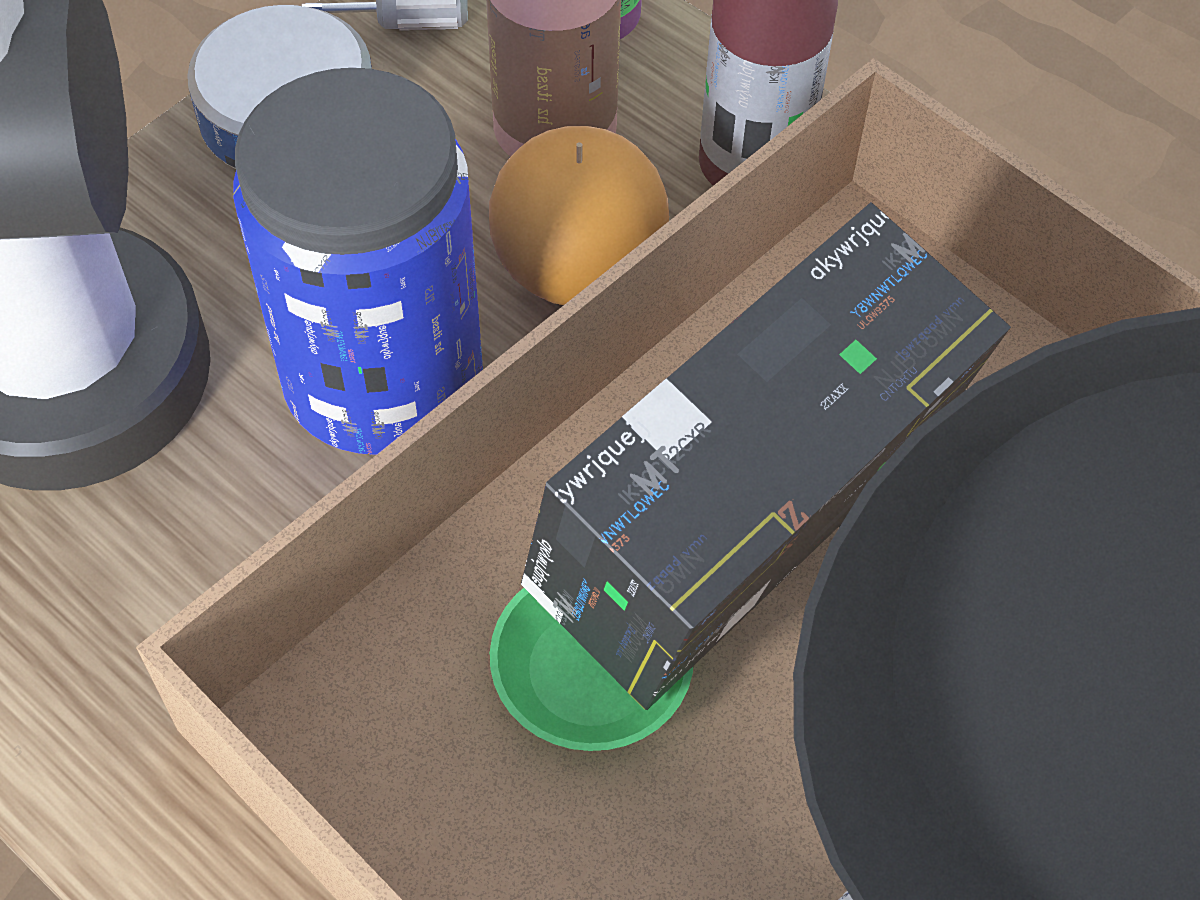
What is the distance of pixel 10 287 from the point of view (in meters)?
0.645

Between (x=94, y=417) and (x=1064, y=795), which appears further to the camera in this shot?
(x=94, y=417)

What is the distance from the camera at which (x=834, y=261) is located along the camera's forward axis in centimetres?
62.7

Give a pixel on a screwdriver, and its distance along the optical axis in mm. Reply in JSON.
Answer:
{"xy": [407, 13], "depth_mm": 849}

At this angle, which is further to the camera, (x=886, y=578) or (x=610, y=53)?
(x=610, y=53)

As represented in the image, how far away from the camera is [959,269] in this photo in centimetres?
78.7

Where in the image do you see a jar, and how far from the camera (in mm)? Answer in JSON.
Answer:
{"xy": [360, 251], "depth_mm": 618}

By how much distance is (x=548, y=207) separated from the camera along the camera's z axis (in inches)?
28.39

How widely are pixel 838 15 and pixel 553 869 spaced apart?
1.660 meters

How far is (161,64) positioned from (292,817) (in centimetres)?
164.2

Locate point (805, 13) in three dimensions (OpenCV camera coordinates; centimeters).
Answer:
(8.5, -18.1, 71.8)

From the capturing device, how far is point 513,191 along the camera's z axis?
0.731 metres

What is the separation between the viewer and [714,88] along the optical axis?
30.17 inches

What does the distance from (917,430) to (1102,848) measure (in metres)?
0.161

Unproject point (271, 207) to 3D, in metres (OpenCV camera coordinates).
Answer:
(-0.116, -0.086, 0.613)

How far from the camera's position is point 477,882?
0.636m

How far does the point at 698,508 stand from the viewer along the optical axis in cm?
58.1

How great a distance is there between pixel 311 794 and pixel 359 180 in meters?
0.229

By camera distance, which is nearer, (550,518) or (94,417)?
(550,518)
